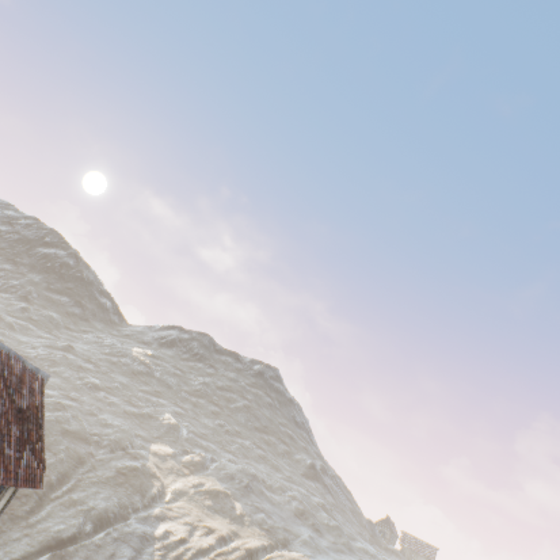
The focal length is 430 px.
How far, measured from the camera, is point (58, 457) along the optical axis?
1576 inches

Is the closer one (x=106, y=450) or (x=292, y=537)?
(x=106, y=450)

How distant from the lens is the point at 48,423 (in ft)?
145

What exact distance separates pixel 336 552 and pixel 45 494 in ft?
128

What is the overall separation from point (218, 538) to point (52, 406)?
2447 cm

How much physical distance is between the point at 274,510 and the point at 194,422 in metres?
23.6

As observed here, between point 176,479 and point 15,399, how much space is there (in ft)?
145

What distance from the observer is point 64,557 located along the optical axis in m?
29.3

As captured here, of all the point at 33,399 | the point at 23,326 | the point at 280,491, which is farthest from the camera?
the point at 23,326

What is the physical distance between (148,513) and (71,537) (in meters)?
9.31

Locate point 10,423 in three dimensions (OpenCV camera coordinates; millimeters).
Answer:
(-8157, 4357, 12064)

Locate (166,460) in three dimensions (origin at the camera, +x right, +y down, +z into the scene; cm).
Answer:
(-1515, 2364, 5473)

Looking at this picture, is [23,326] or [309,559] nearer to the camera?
[309,559]

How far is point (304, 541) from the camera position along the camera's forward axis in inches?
2088

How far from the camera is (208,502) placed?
49264 mm

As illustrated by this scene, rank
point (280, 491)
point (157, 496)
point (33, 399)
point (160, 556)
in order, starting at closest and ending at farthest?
point (33, 399)
point (160, 556)
point (157, 496)
point (280, 491)

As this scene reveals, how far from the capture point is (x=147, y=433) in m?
60.5

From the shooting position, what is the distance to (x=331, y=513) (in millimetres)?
74349

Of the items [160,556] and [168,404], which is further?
[168,404]

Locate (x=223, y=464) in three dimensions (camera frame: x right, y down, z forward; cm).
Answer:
(-869, 2700, 6216)

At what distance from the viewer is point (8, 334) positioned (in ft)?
218

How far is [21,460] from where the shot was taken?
12221 mm

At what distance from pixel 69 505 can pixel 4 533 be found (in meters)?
6.36
